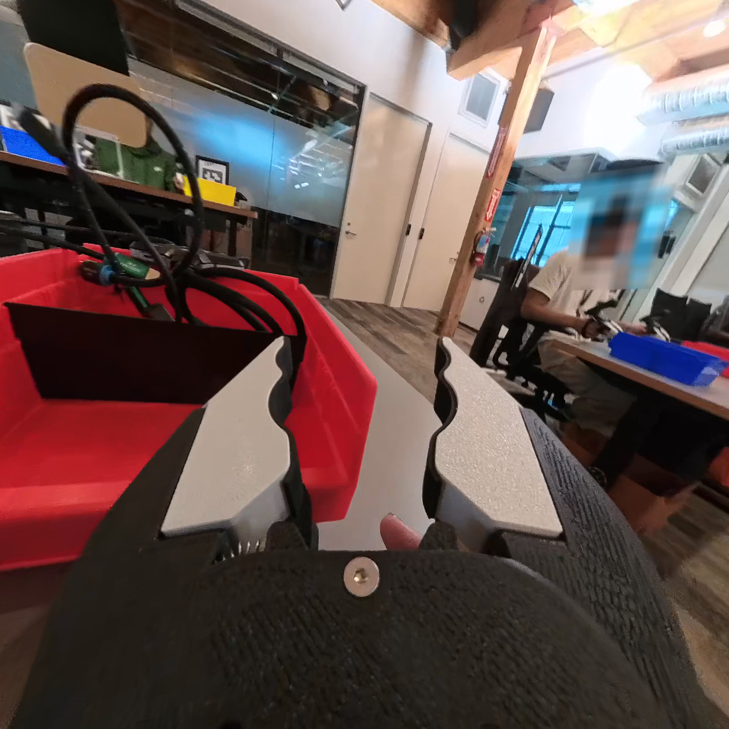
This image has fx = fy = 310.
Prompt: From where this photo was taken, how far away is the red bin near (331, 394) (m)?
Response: About 0.20 metres.

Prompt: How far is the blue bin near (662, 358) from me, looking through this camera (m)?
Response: About 1.10 metres.

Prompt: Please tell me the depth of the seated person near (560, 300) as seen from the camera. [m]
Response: About 1.60 metres.

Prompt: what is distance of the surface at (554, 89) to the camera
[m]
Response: About 3.93 metres.

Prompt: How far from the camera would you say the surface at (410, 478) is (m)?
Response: About 0.25 metres.

